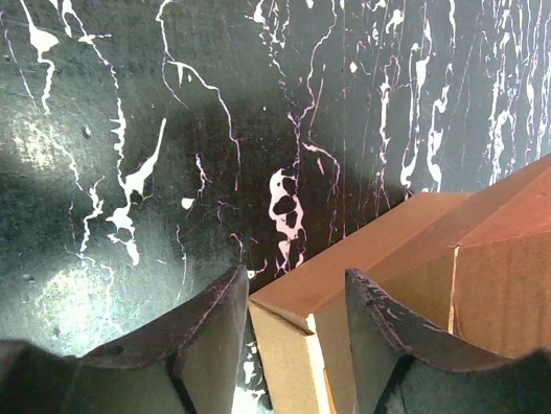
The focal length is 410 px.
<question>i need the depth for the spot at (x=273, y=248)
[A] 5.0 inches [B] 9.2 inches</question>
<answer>B</answer>
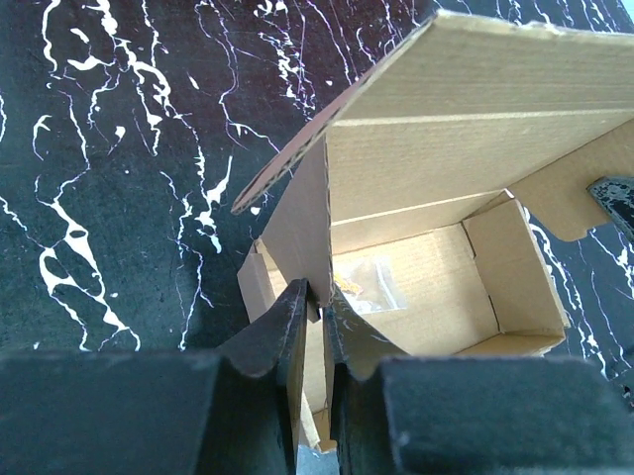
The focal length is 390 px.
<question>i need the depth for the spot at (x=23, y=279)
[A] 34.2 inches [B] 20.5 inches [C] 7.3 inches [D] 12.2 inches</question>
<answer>C</answer>
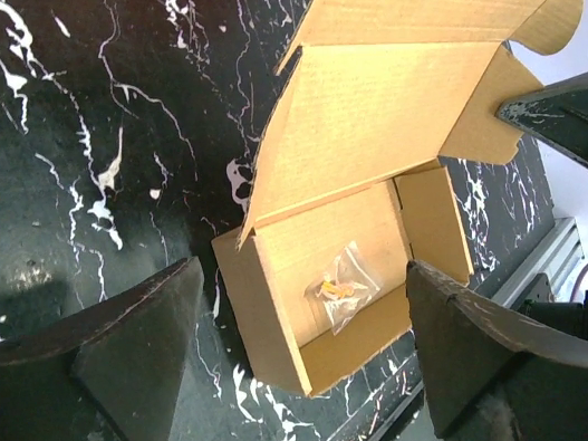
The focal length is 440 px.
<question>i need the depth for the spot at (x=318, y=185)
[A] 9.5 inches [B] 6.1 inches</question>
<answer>A</answer>
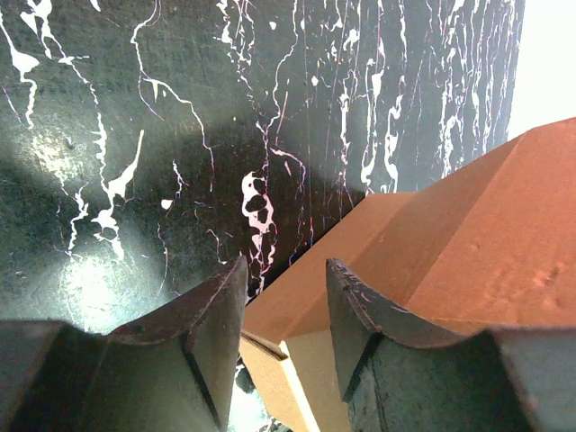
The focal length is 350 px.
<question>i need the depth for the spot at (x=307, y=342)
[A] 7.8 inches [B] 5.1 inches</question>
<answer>A</answer>
